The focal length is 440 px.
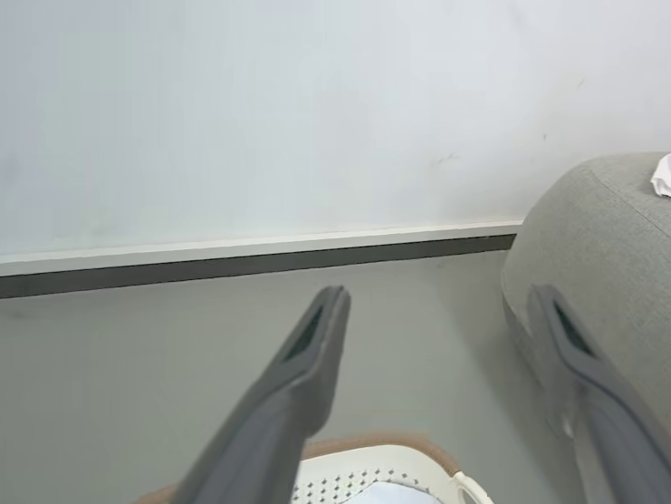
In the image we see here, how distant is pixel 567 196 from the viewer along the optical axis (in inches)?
20.08

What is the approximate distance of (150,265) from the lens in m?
0.728

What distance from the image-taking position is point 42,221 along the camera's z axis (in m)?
0.652

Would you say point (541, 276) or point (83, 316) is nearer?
point (541, 276)

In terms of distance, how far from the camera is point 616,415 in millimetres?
61

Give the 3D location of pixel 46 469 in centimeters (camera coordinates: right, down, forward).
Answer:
(-30.4, 23.2, 52.4)

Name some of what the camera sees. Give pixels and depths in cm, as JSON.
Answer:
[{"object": "basket", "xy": [474, 497], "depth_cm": 35.1}]

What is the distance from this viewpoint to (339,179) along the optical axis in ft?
2.322

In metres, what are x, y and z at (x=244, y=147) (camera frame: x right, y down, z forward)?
(-0.119, -0.143, 0.646)

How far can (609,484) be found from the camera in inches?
2.17

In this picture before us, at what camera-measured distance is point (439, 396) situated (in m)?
0.614

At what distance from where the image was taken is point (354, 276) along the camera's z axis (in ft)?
2.605

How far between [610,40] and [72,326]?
911 mm

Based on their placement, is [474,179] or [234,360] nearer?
[234,360]

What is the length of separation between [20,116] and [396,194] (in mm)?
491

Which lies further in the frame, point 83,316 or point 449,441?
point 83,316

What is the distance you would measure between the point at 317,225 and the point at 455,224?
265mm

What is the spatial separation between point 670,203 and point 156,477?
0.636m
